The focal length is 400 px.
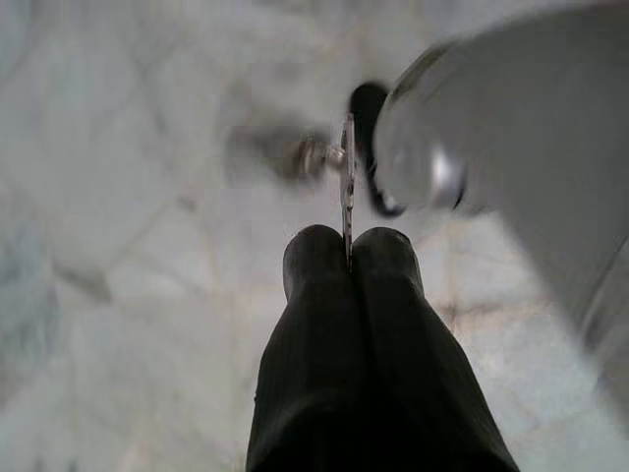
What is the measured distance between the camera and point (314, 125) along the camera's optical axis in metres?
0.591

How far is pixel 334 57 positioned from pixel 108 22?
1.139ft

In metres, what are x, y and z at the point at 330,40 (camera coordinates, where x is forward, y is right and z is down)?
(0.563, 0.018, -0.278)

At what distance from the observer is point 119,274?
0.683 meters

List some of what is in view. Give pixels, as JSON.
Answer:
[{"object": "keys", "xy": [340, 162]}]

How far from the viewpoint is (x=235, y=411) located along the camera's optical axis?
28.59 inches

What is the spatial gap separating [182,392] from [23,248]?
15.07 inches

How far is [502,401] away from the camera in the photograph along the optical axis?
2.233 feet

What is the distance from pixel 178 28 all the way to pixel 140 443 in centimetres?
76.4

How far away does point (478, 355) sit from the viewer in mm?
665

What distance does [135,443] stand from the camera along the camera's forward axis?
79.0cm

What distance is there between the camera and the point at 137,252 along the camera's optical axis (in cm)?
66.8

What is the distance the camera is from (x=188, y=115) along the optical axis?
24.00 inches

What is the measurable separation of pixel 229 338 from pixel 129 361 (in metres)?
0.209

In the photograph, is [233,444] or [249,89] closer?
[249,89]

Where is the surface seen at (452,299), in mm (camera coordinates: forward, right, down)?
(646, 218, 103)

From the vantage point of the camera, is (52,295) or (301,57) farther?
(52,295)

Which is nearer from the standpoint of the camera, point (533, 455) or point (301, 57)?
point (301, 57)
